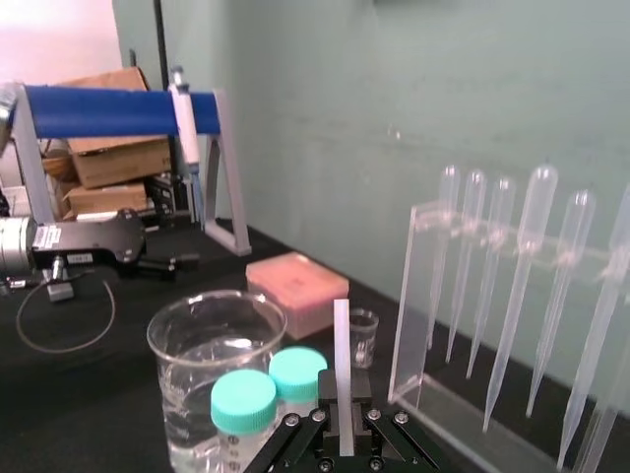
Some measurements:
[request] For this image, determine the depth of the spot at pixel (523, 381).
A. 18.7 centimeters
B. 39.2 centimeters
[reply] B
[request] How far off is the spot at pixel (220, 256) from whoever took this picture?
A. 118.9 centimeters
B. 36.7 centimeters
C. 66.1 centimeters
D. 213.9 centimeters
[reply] C
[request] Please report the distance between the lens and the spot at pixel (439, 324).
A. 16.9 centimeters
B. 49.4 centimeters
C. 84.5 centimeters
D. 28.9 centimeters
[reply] B
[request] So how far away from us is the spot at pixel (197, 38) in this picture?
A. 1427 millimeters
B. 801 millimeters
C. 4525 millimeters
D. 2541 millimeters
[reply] A
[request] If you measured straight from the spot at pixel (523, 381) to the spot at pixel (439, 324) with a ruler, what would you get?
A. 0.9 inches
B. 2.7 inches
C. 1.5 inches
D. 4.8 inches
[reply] D
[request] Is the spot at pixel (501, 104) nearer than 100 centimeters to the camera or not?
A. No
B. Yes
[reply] B
